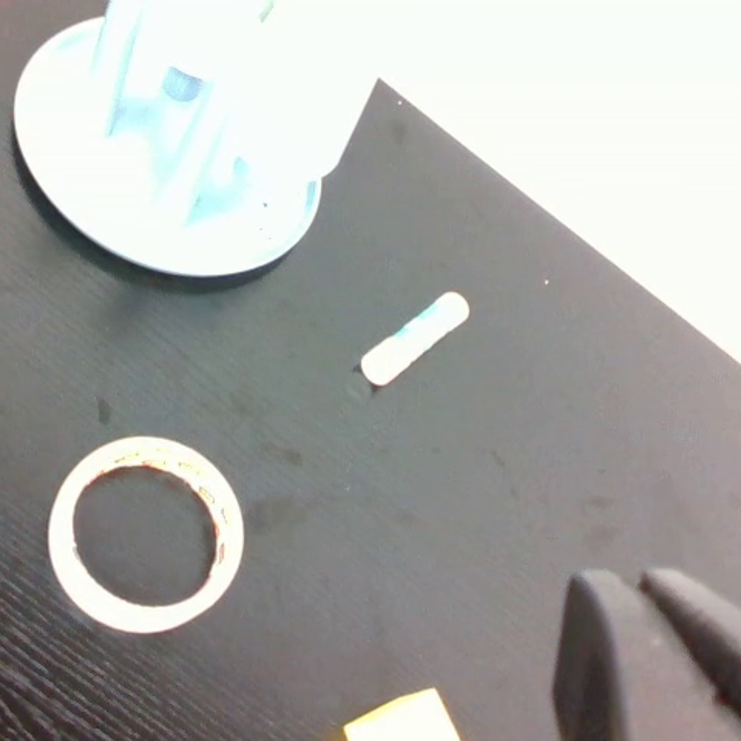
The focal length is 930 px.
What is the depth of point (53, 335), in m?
0.496
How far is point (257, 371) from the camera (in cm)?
53.4
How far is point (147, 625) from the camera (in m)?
0.443
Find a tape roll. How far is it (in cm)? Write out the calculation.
Location: (167, 456)
Edge pixels: (91, 453), (199, 615)
Size in the image = √((199 − 91)² + (615 − 453)²) = 195 px
True size ≈ 9.3 cm
Distance = focal length × true size / size in the image = 930 × 9.3 / 195 = 44.4 cm
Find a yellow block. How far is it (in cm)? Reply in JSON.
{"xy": [419, 717], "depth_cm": 44.4}
